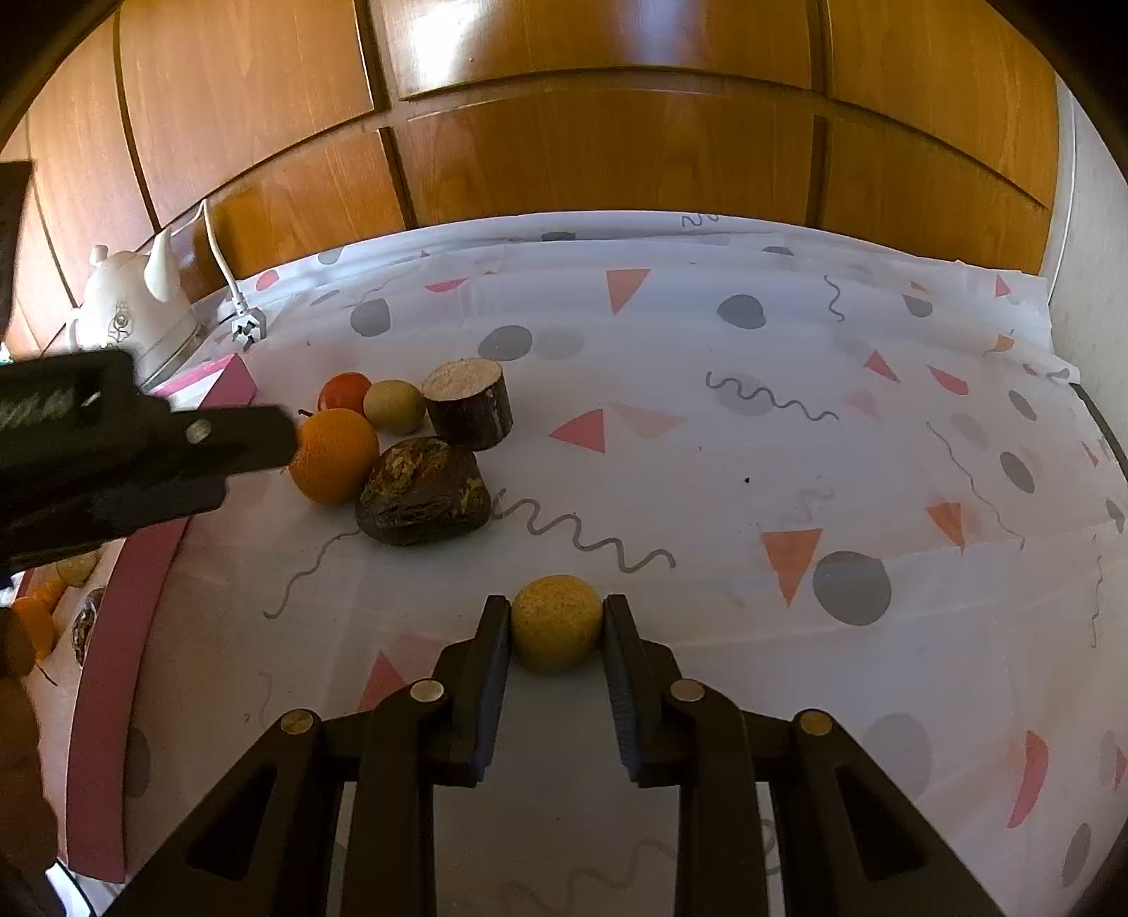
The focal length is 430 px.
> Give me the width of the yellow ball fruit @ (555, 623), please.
Somewhere near 0.023 m.
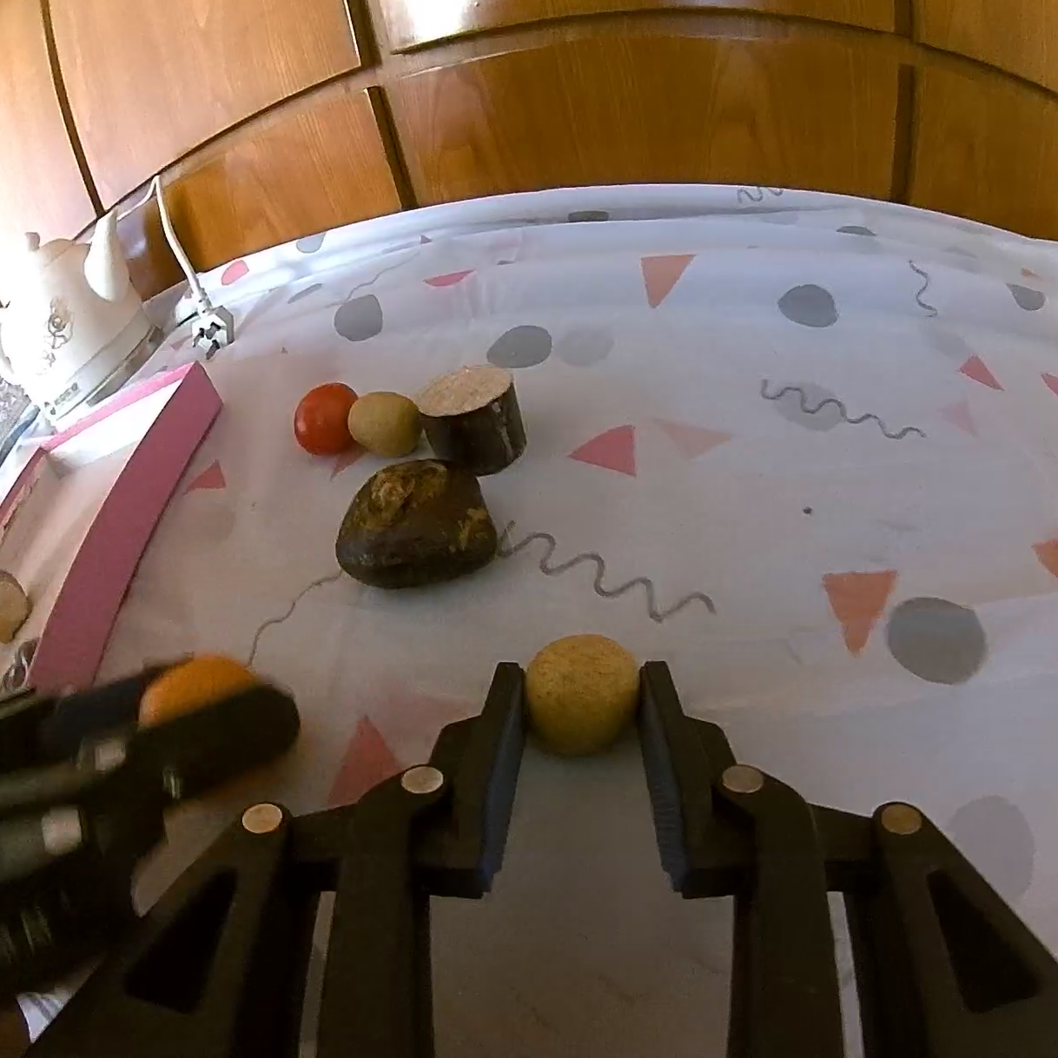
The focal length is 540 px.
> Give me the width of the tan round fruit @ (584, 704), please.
Somewhere near 0.023 m.
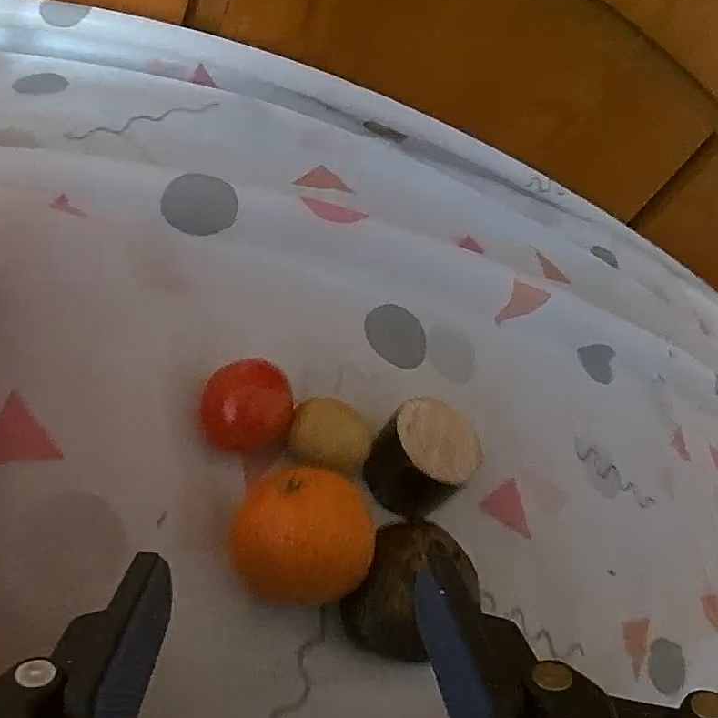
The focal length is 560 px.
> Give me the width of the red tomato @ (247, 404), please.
Somewhere near 0.029 m.
